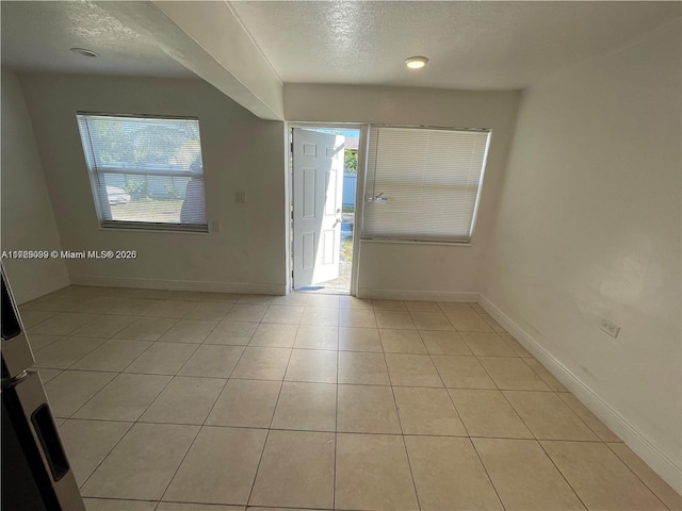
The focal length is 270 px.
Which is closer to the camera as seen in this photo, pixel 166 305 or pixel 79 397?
pixel 79 397

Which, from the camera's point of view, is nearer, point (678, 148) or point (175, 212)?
point (678, 148)

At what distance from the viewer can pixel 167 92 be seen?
8.66ft

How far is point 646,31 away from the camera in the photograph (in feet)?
4.85

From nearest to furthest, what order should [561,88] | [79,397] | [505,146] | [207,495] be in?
[207,495] < [79,397] < [561,88] < [505,146]

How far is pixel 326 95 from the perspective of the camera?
8.48 ft

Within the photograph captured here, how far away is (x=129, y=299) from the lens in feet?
9.61

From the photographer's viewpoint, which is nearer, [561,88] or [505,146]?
[561,88]

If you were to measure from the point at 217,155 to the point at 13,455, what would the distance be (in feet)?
8.88

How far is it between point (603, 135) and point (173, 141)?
11.9 ft

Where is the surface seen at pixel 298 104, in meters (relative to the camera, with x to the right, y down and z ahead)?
(-0.41, -1.47, 2.61)

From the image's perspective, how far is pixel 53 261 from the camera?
3.00m

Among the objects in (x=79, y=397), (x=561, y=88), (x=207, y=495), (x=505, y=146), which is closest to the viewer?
(x=207, y=495)

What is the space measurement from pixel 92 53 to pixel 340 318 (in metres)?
3.01

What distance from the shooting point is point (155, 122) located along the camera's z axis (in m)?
2.75

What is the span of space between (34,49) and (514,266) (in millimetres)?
4372

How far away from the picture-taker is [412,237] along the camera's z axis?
3.03 meters

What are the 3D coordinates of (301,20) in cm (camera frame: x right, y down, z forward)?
(-22, -130, 148)

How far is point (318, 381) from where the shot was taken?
186 centimetres

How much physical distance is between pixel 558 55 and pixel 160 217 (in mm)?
3845

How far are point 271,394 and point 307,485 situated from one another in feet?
1.97

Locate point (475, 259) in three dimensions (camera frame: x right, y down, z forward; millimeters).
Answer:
(1543, 43, 3055)

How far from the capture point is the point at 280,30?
5.20ft
